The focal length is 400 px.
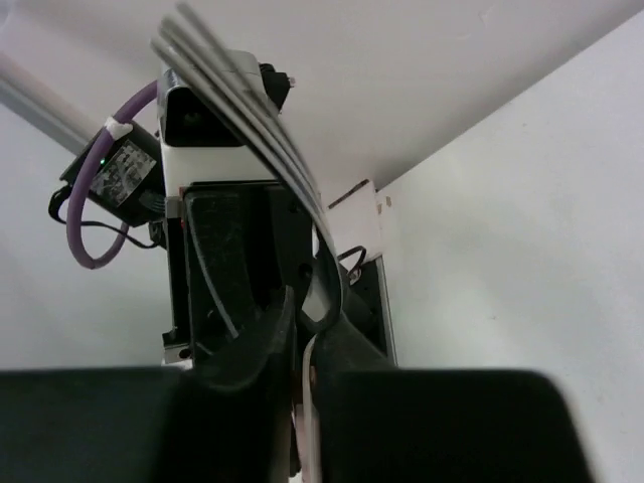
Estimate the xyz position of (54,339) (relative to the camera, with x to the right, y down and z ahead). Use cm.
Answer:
(-52.2, 18.4, 76.3)

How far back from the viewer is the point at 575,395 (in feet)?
0.974

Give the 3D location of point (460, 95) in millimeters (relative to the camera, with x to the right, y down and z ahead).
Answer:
(209, -229, 605)

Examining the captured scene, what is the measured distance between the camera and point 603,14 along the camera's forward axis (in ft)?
1.715

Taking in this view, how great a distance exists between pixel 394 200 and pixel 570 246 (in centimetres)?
28.8

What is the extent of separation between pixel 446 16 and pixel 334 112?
20.4 cm

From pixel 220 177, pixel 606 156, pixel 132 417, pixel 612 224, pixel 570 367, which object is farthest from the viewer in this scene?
pixel 606 156

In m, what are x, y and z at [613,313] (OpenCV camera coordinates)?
(0.229, 0.055, 0.311)

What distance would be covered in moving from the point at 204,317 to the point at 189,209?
0.049 m

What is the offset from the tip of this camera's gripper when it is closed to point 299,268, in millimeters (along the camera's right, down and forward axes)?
(-7, -8, 43)

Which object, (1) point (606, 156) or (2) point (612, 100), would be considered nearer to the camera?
(1) point (606, 156)

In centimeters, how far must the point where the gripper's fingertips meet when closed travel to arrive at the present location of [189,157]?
9.7

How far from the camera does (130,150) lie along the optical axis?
23.6 centimetres

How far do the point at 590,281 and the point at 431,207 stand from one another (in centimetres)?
24.0

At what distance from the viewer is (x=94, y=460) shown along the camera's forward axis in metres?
0.030

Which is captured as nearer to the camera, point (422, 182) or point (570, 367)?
point (570, 367)

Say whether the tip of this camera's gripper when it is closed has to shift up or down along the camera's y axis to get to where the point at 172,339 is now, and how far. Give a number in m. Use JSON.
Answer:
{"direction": "down", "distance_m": 0.031}

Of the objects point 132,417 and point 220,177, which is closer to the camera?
point 132,417

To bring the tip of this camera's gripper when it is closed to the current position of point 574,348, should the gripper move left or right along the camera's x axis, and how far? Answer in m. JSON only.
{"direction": "right", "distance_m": 0.206}

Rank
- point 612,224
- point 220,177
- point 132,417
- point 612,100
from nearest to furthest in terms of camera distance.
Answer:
point 132,417 → point 220,177 → point 612,224 → point 612,100

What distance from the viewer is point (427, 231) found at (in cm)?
52.5

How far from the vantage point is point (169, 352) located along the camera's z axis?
210 mm

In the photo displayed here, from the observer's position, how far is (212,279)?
0.172 m

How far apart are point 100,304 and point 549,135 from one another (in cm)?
80.5

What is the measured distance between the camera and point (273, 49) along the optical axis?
1.875 feet

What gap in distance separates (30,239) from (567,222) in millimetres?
802

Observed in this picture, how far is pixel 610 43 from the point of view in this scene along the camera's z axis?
48.8 cm
